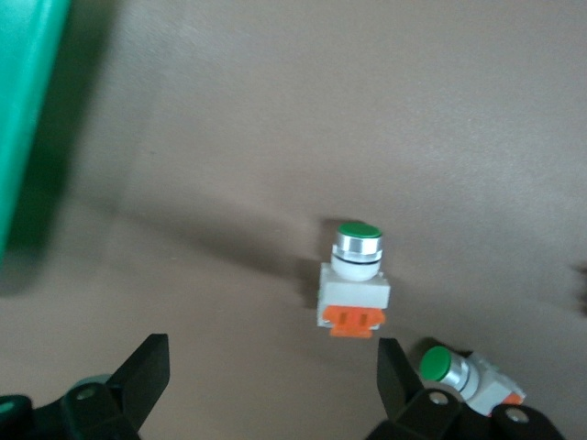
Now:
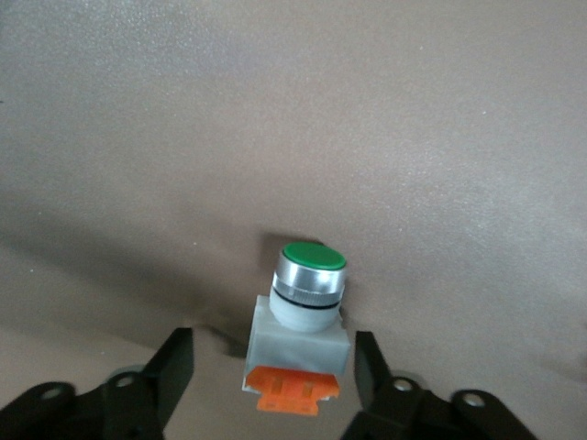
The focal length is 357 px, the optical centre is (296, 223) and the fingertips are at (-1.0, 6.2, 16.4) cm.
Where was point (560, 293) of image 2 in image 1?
[545, 243]
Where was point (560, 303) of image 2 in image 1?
[547, 251]
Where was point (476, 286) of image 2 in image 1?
[479, 243]
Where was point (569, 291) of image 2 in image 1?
[552, 241]
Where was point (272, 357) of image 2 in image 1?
[337, 298]
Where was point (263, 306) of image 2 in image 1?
[327, 268]
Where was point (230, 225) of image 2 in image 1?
[300, 216]
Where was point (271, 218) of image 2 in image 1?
[327, 209]
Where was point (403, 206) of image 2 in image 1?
[418, 191]
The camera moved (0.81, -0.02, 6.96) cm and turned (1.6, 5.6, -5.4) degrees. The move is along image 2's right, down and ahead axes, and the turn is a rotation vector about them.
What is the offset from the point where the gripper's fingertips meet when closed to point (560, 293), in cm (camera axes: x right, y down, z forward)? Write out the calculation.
In image 1: (545, 243)
Lens distortion: small
With the camera's turn undone = (545, 243) rotated by (-1.6, -5.6, 5.4) degrees = (494, 272)
Parallax in x = 494 - 560 = -66 px
Pixels from centre = 494 - 296 = 198 px
Depth = (focal length · move right - pixels from centre · move ahead) / parallax = (357 · 0.81 - 198 · 6.96) / (-66) = (289.17 - 1378.08) / (-66) = -1088.91 / (-66) = 16.5 cm
Right of the camera ≈ 12.4 cm
Down from the camera ≈ 3.3 cm
From the fingertips = (right, down, depth) - fingertips = (12.4, 3.3, 16.5) - (-1.0, 6.2, 16.4) = (13.4, -2.9, 0.1) cm
If I closed now, would that point be between the fingertips? no
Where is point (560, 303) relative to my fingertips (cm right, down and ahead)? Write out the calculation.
In image 1: (547, 251)
Lens distortion: small
With the camera's turn undone = (547, 251) rotated by (-1.6, -5.6, 5.4) degrees = (495, 280)
Parallax in x = 495 - 560 = -65 px
Pixels from centre = 495 - 296 = 199 px
Depth = (focal length · move right - pixels from centre · move ahead) / parallax = (357 · 0.81 - 199 · 6.96) / (-65) = (289.17 - 1385.04) / (-65) = -1095.87 / (-65) = 16.9 cm
Right of the camera ≈ 12.7 cm
Down from the camera ≈ 3.8 cm
From the fingertips = (right, down, depth) - fingertips = (12.7, 3.8, 16.9) - (-1.0, 6.2, 16.4) = (13.7, -2.4, 0.5) cm
If I closed now, would that point be between the fingertips? no
